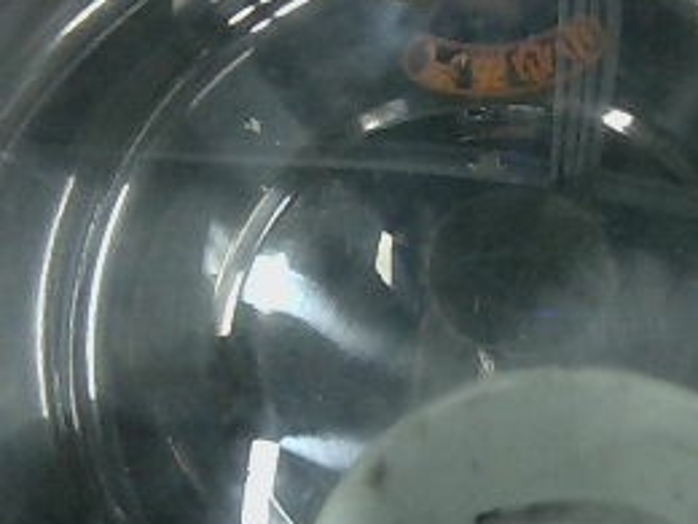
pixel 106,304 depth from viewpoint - 249 millimeters
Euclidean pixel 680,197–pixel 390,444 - 120 millimeters
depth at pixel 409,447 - 154 millimeters
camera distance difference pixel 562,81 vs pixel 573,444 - 87 millimeters
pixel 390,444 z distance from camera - 155 millimeters
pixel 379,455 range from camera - 155 millimeters
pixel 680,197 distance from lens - 251 millimeters
